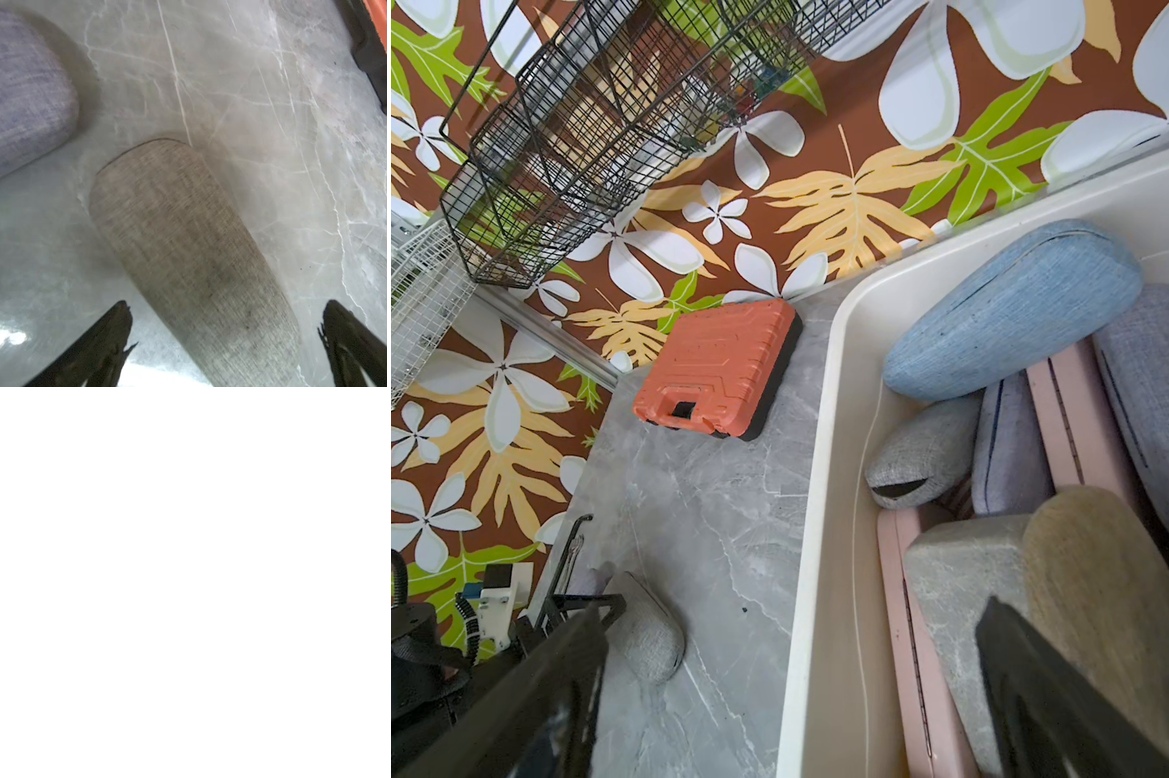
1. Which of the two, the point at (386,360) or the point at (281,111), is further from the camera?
The point at (281,111) is the farther one.
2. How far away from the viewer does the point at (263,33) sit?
The depth is 163 millimetres.
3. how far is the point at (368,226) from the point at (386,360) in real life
They're about 179 millimetres apart.
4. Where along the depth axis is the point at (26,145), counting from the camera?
Its depth is about 95 millimetres.
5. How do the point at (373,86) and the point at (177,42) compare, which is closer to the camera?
The point at (177,42) is the nearer one.
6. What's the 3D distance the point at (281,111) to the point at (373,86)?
I'd say 128 millimetres.
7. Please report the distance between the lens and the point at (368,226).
Somewhere near 190 millimetres.
